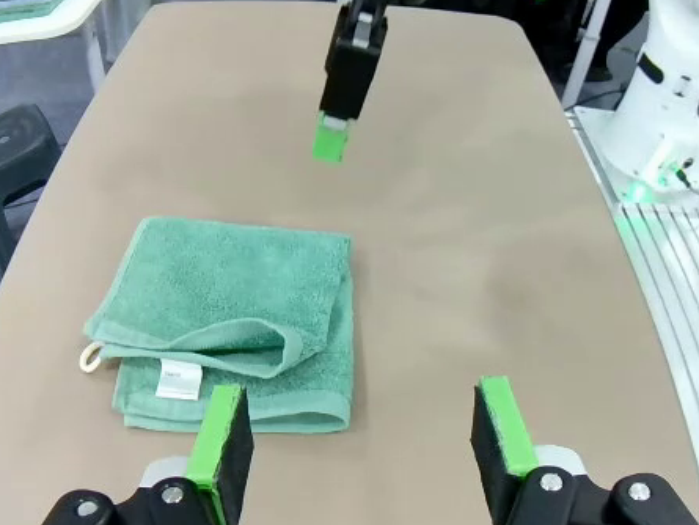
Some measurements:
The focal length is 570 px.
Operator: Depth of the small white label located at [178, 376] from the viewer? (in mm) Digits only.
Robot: 407
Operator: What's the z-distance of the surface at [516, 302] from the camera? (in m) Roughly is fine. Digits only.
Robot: 0.48
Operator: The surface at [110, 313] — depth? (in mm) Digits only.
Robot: 421
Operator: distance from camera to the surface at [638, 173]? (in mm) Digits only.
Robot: 797
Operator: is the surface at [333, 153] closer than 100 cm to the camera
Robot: Yes.
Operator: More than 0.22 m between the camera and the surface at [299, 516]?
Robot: Yes.
